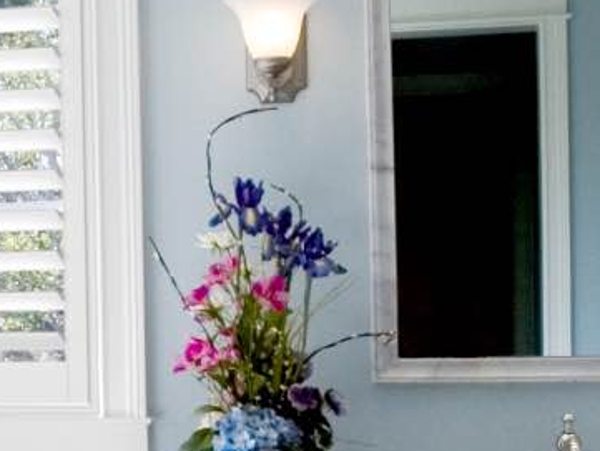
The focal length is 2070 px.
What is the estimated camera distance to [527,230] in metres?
4.13

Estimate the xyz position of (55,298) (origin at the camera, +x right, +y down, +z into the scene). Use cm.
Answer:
(-50, 15, 425)

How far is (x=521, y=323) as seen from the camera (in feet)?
13.6

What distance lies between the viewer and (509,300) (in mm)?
4141

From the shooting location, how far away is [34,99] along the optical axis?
4.24 metres

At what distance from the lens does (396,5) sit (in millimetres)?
4167

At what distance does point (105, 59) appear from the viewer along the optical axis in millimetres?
4230

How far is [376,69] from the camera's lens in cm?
417

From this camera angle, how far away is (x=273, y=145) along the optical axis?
4.22 metres

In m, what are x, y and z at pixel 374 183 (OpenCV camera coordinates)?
(0.14, -0.08, 4.16)

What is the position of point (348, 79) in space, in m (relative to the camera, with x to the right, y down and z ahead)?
(0.09, -0.29, 4.21)

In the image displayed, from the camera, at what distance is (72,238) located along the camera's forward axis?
167 inches

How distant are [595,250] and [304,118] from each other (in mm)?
606
